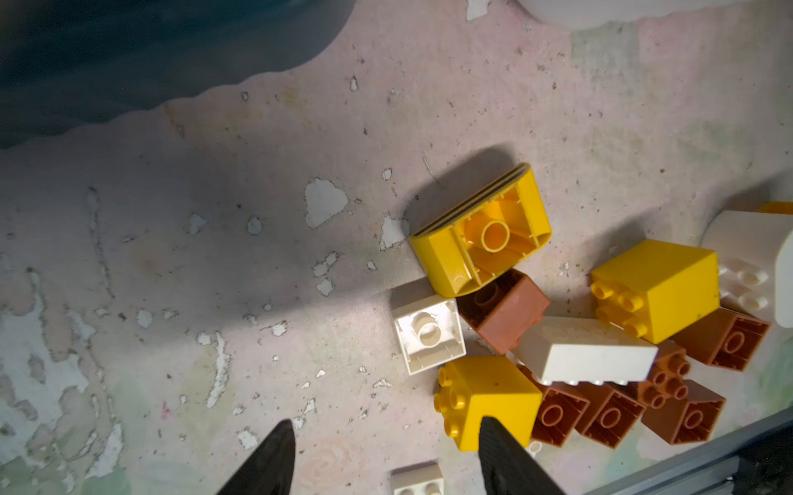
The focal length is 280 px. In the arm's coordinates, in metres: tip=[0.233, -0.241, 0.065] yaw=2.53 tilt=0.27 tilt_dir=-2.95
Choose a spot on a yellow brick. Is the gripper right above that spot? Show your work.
Yellow brick: pixel (656, 287)
Going straight down, the gripper lands at: (363, 340)
Offset right in the image ≈ 0.139 m
Offset up in the image ≈ 0.029 m
Image right, in the arm's axes = (cos(yaw), sin(yaw)) = (cos(2.53), sin(2.53)) = (-0.819, 0.574)
Image up, in the arm's axes = (-sin(yaw), cos(yaw)) = (-0.574, -0.819)
Move = offset right * image right + offset up * image up = 0.139 * (-0.819, 0.574) + 0.029 * (-0.574, -0.819) = (-0.130, 0.056) m
New position = tip + move = (0.233, -0.241) + (-0.130, 0.056) = (0.103, -0.185) m
Distance to move = sqrt((-0.130)^2 + 0.056^2) = 0.142 m
Lined up (within 0.02 m)? 0.142 >= 0.02, so no
